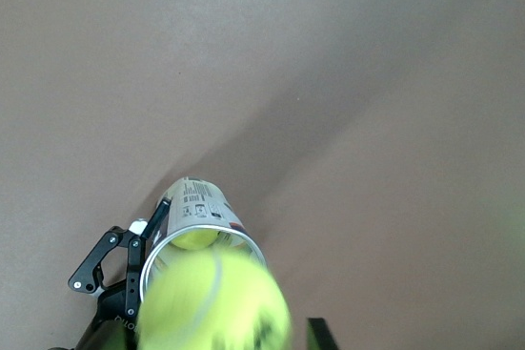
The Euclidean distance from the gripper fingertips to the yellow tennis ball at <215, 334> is 1cm.
